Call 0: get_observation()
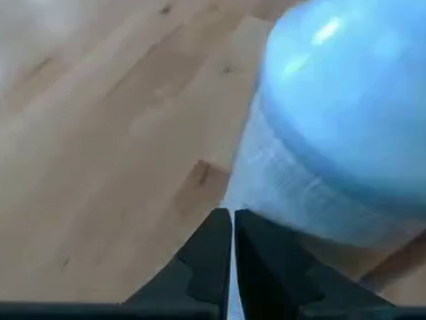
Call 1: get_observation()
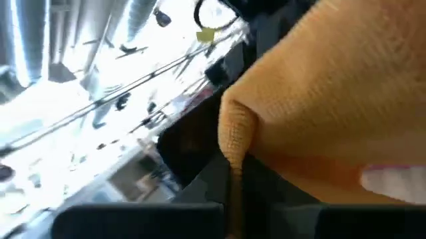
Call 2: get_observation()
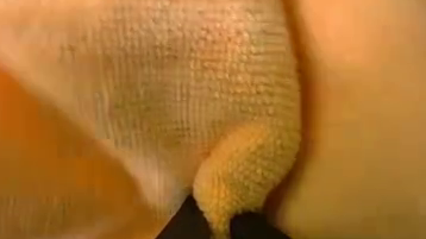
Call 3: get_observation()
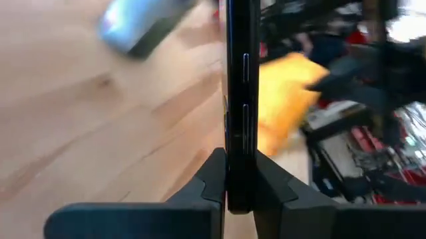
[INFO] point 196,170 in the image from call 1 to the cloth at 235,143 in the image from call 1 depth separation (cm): 2.1
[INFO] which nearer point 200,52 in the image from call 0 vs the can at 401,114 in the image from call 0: can at 401,114 in the image from call 0
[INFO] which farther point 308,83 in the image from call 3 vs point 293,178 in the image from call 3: point 308,83 in the image from call 3
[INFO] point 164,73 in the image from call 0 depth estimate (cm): 31.6
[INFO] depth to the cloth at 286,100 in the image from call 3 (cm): 25.9
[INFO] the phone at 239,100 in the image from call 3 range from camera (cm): 7.8
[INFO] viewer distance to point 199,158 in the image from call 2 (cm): 10.5
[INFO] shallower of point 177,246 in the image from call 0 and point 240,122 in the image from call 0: point 177,246 in the image from call 0
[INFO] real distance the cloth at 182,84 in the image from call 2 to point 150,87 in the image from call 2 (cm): 0.9
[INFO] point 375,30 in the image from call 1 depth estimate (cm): 7.3
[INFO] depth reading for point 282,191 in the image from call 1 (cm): 6.3
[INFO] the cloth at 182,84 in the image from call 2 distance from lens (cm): 10.7
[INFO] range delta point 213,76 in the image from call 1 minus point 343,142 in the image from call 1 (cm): 12.0
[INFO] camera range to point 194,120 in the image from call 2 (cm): 10.7
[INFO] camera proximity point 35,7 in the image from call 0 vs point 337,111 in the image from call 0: point 337,111 in the image from call 0
